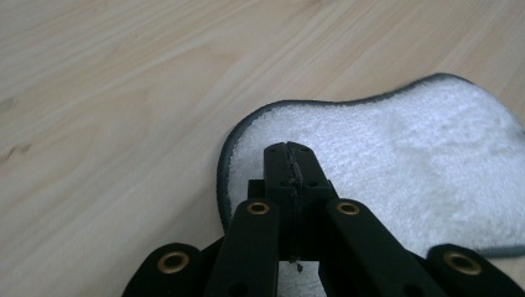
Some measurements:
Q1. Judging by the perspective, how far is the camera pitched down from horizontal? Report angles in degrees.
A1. 66

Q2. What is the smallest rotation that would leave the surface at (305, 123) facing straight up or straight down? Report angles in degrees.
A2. 3

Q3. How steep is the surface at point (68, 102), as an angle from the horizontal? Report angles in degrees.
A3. 0

